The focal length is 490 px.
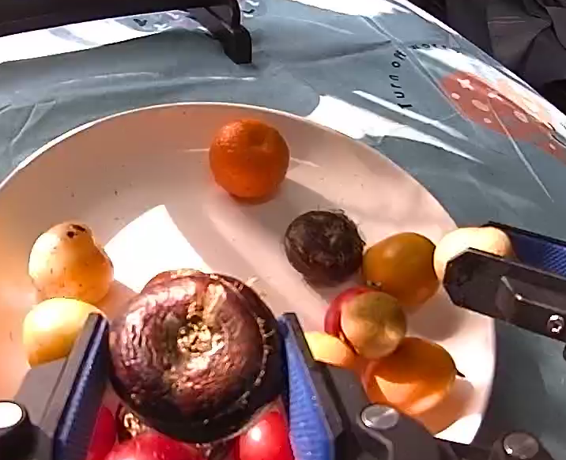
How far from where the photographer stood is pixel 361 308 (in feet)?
0.619

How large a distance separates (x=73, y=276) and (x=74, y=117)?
16.4cm

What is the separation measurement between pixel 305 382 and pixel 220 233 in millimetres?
174

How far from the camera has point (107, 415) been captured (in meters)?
0.161

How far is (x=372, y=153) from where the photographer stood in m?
0.297

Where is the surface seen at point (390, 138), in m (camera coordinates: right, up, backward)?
(0.082, 0.066, -0.352)

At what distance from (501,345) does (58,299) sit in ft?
0.749

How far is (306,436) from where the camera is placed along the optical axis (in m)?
0.091

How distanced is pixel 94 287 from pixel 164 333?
10.8cm

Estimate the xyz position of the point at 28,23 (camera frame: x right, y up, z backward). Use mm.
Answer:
(-214, 180, -351)

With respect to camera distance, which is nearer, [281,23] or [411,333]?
[411,333]

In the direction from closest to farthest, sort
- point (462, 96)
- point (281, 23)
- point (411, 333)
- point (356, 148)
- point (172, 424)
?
point (172, 424) < point (411, 333) < point (356, 148) < point (462, 96) < point (281, 23)

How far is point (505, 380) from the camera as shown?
23.6 cm

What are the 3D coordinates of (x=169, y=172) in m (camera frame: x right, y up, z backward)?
(-0.067, 0.034, -0.281)

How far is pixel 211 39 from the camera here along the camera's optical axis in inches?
17.16

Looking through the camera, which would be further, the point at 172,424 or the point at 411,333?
the point at 411,333

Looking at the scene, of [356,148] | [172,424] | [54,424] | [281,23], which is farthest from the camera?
[281,23]

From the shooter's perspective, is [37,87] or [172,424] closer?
[172,424]

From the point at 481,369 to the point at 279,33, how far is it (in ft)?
1.213

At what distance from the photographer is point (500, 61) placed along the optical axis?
3.097ft

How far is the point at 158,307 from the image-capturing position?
0.108 meters

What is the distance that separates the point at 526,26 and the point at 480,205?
2.748 feet

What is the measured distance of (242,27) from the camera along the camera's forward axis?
1.367 ft
